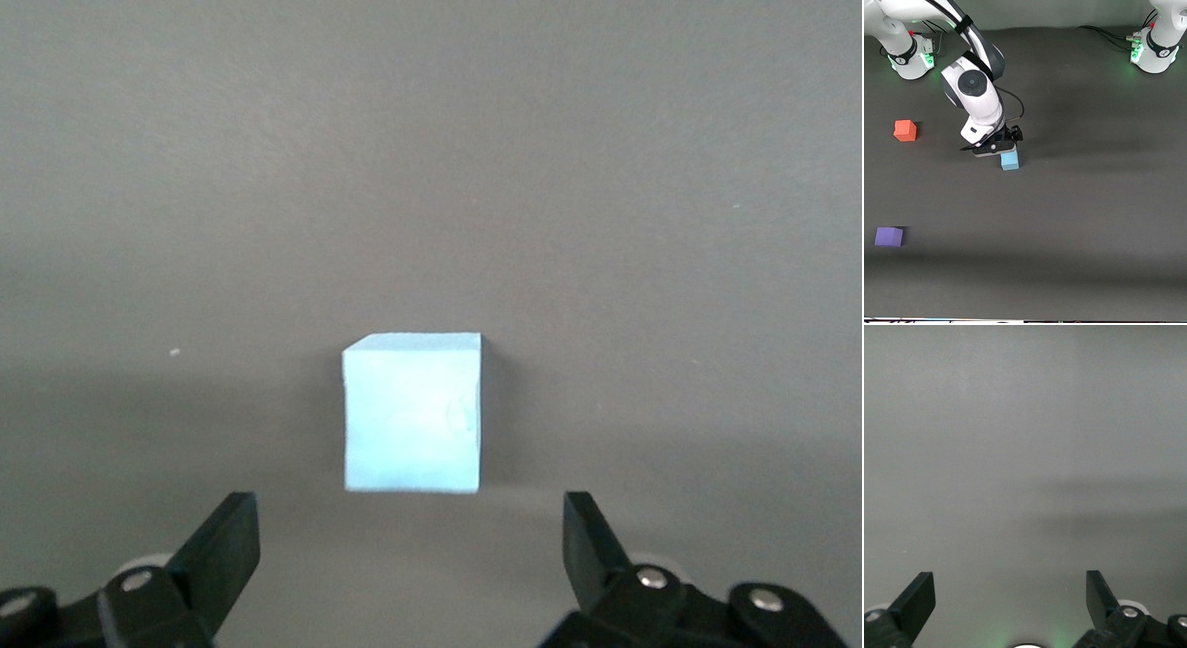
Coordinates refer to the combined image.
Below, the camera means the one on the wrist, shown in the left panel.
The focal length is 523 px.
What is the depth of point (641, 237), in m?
0.261
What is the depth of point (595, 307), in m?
0.266
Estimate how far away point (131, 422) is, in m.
0.288
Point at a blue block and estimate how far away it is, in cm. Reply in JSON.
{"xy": [413, 413], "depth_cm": 21.7}
